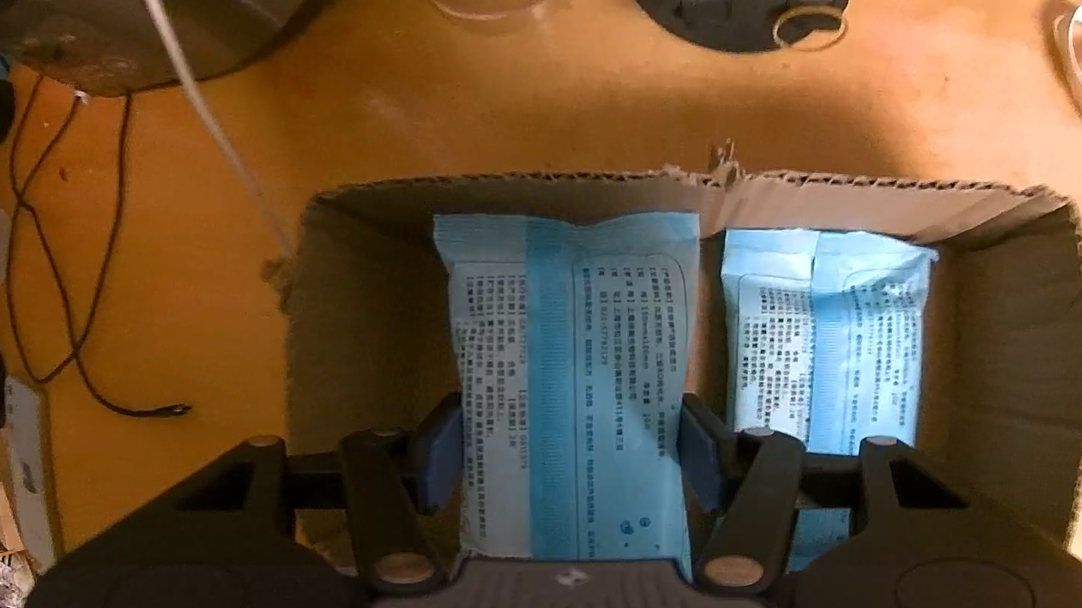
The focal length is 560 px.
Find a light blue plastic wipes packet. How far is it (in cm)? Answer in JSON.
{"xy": [572, 322], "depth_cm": 13.3}
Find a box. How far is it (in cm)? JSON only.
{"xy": [1008, 374], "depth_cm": 14.1}
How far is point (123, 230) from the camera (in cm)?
25.9
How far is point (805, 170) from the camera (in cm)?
20.0
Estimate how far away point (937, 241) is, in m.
0.170
